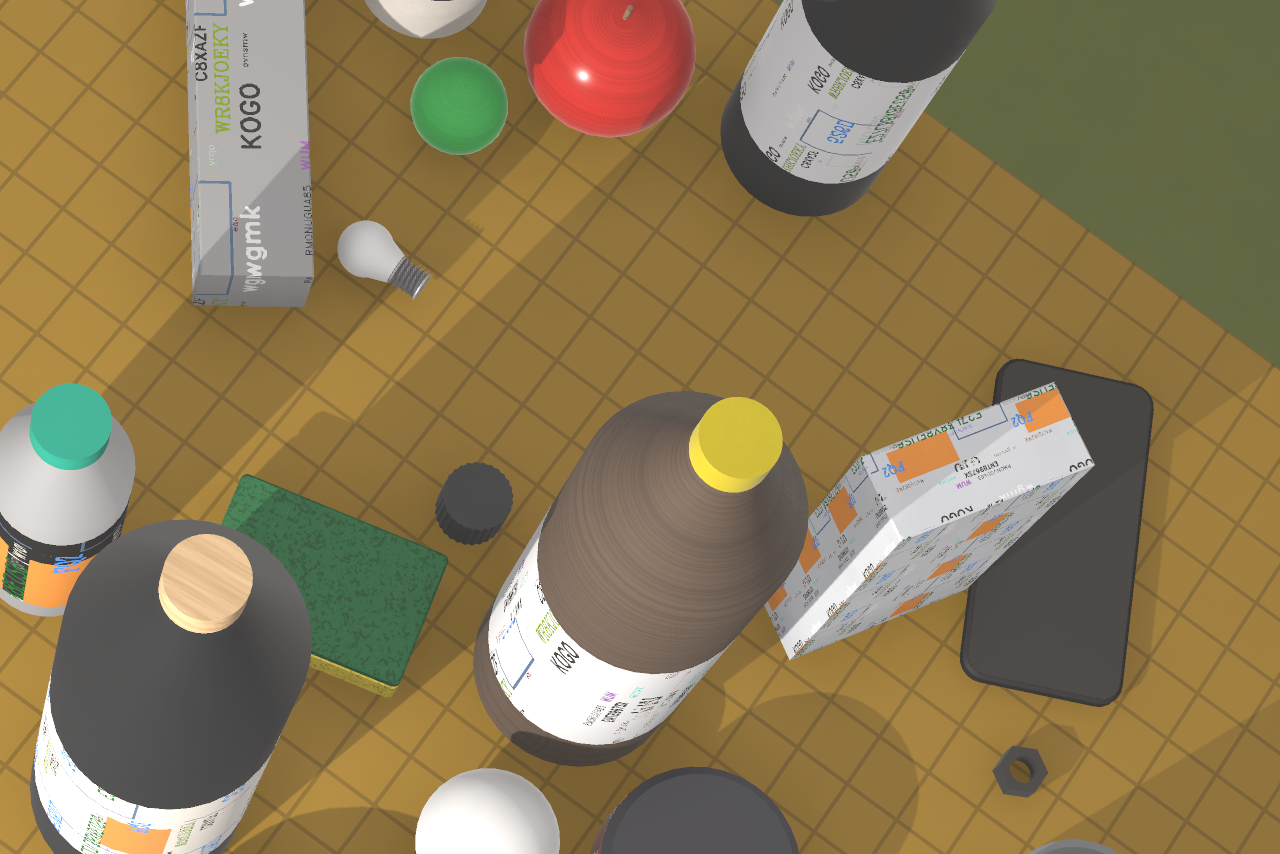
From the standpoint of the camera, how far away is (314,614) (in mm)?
1518

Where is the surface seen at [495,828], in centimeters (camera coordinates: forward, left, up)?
(147.1, 5.8, -16.1)

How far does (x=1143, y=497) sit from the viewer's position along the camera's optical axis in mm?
1632

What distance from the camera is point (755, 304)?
163.1 cm

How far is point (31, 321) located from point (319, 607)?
178 millimetres

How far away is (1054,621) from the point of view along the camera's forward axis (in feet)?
5.26

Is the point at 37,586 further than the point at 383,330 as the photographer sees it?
No

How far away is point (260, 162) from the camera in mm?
1563

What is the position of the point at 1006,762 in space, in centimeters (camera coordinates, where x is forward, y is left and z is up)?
(157.5, -15.7, -14.4)

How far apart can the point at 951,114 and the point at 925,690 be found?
96.0cm

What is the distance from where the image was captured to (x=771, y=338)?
1.63 m

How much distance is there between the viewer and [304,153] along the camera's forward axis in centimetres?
156.8

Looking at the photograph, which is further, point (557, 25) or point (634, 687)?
point (557, 25)

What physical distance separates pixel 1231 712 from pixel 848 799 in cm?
18.1

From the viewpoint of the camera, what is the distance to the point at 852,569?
1472 mm

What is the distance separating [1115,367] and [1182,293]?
33.05 inches

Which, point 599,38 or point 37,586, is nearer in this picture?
point 37,586
